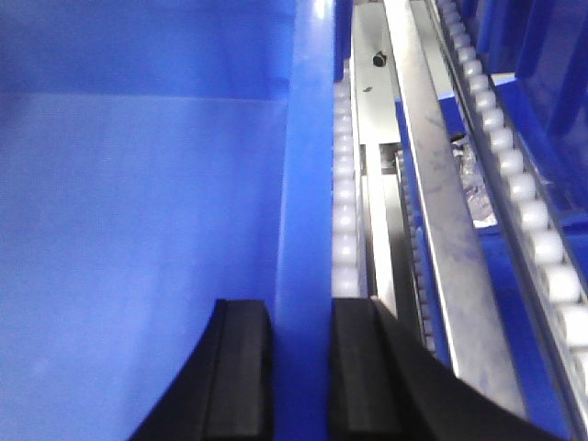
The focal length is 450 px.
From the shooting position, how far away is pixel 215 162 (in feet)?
1.062

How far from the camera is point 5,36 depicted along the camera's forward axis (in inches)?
11.59

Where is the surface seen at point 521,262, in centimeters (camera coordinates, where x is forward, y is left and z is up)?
(37.2, -18.6, -4.6)

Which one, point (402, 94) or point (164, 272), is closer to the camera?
point (164, 272)

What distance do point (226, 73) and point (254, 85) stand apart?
0.070ft

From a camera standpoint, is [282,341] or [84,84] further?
[84,84]

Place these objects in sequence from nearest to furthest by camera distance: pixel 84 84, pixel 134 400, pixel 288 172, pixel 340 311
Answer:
1. pixel 340 311
2. pixel 288 172
3. pixel 134 400
4. pixel 84 84

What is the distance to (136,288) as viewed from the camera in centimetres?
28.4

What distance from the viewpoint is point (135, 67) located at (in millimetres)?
326

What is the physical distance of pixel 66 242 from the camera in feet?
0.991

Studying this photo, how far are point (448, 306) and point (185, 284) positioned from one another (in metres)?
0.175

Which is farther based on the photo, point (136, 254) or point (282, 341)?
point (136, 254)

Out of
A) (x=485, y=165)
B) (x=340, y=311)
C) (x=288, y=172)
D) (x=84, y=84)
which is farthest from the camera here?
(x=485, y=165)

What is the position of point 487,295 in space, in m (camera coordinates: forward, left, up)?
(0.309, -0.131, -0.061)

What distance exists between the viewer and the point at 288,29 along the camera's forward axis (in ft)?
0.982

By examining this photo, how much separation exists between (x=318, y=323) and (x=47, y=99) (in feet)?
1.099

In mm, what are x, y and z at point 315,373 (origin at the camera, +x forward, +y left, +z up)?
(103, -5, -38)

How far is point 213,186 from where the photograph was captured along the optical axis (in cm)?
31.9

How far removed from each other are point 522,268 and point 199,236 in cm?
26.0

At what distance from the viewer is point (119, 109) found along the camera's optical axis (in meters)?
0.343

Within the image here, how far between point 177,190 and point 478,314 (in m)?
0.218

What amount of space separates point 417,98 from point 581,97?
0.477 ft

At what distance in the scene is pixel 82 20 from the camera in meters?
0.300
